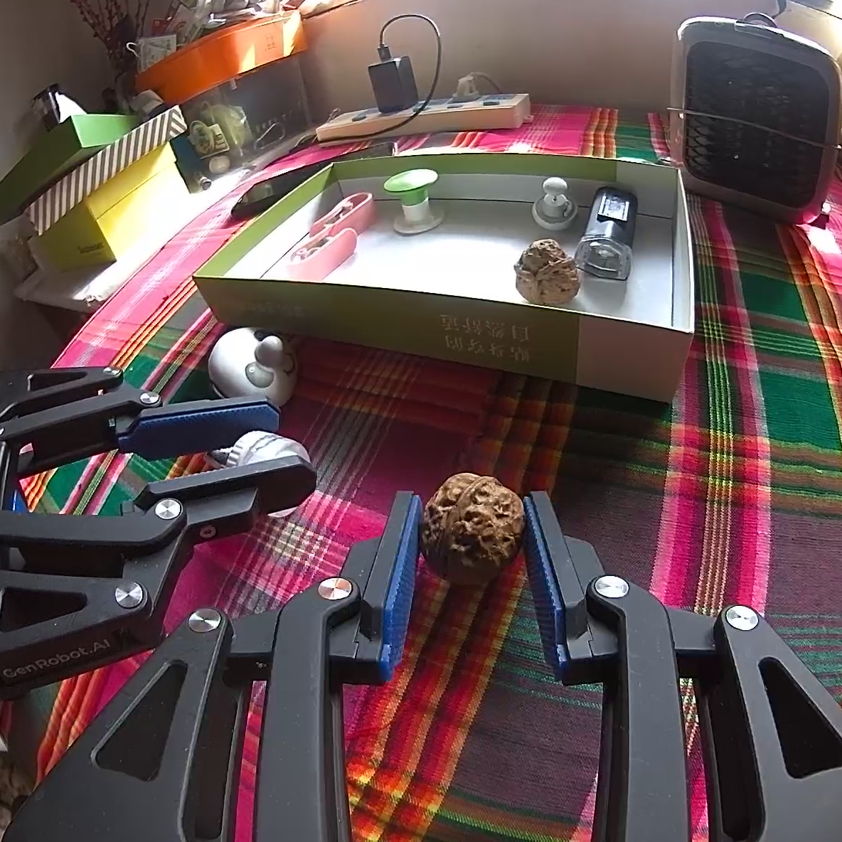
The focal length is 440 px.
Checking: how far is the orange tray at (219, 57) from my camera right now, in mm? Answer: 376
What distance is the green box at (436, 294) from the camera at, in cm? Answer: 15.1
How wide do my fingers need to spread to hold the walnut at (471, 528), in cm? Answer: 2.7
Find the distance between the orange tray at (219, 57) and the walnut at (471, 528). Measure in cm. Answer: 63.9
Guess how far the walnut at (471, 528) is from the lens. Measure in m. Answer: 0.104
